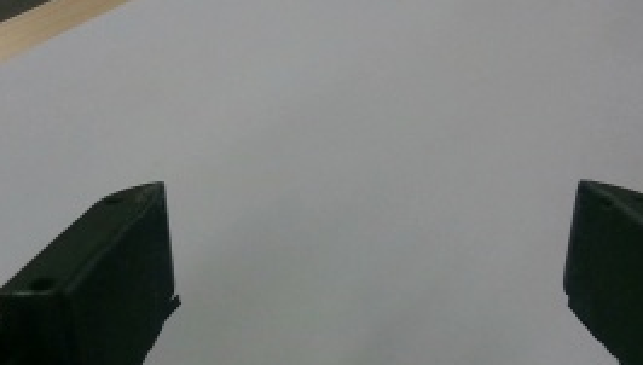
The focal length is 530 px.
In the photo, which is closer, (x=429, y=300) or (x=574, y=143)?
(x=429, y=300)

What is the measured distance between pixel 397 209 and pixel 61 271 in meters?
0.177

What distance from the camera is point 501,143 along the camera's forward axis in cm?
25.3

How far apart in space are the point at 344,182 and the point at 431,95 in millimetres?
77

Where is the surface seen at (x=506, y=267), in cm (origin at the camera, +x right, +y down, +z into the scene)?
(7.4, 3.4, 20.9)

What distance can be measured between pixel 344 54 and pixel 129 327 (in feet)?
0.837

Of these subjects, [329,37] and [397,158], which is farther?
[329,37]

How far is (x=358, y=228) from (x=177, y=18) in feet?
0.708

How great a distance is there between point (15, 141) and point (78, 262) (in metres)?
0.256

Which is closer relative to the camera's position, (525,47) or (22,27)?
(525,47)

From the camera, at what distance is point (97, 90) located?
1.013 feet

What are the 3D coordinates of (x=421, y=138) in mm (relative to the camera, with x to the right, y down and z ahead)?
(50, -22, 260)

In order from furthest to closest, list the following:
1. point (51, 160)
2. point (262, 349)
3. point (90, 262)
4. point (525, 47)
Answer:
point (525, 47) > point (51, 160) > point (262, 349) > point (90, 262)

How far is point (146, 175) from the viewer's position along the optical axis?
0.259 metres

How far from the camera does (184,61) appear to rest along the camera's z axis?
320 millimetres

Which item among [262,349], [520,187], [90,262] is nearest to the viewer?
[90,262]

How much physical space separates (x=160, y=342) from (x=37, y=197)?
0.360 ft

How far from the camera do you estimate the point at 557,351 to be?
184 millimetres

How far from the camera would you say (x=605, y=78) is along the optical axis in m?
0.278

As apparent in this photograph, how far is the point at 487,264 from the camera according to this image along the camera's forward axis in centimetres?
21.0

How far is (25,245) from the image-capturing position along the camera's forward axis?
237mm

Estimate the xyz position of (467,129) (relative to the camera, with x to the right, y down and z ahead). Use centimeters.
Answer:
(7.3, -2.7, 26.1)

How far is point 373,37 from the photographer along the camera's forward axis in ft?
1.050
